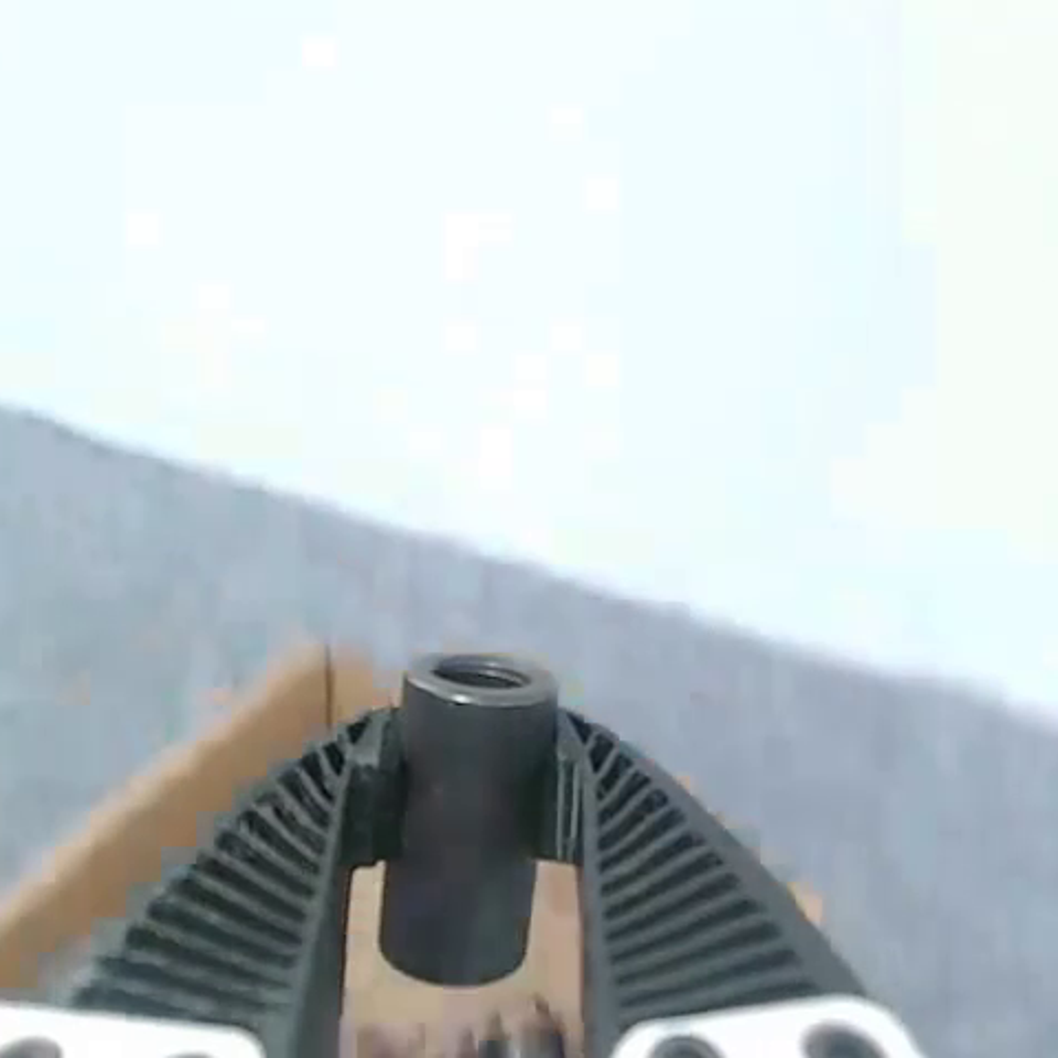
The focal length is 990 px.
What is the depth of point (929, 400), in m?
0.349
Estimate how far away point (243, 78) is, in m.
0.351
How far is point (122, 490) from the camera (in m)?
0.390
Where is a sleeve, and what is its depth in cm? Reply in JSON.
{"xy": [466, 849], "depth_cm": 11.6}
